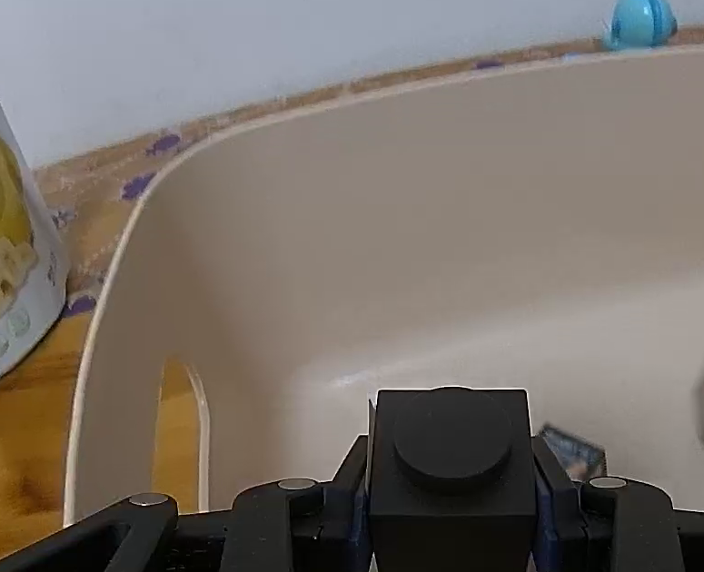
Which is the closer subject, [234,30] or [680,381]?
[680,381]

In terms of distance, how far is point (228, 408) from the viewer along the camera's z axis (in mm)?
220

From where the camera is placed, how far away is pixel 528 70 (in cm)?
21.3

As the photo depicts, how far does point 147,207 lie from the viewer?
0.628 feet

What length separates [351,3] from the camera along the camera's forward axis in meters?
0.474

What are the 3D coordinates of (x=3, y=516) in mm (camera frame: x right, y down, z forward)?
(-158, 100, 261)

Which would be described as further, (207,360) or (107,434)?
(207,360)

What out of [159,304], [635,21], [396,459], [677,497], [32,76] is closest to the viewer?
[396,459]

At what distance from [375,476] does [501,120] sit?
0.145 meters

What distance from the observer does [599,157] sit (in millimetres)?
235

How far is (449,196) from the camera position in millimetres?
239

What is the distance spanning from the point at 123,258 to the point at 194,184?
4.5 cm

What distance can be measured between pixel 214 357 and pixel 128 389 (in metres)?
0.067

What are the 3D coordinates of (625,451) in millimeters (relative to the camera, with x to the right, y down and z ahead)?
(99, 61, 230)

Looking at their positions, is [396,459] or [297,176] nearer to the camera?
[396,459]

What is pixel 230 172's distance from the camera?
216 millimetres

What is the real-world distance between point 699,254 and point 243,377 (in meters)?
0.195

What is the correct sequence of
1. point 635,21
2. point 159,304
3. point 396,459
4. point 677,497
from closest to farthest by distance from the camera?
point 396,459 → point 159,304 → point 677,497 → point 635,21

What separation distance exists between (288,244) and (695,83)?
0.160 meters

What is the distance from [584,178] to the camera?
0.239 metres

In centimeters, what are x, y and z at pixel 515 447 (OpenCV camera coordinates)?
(3.0, 3.0, 12.1)

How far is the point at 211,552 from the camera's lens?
95mm

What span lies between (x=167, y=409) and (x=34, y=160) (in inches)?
12.45
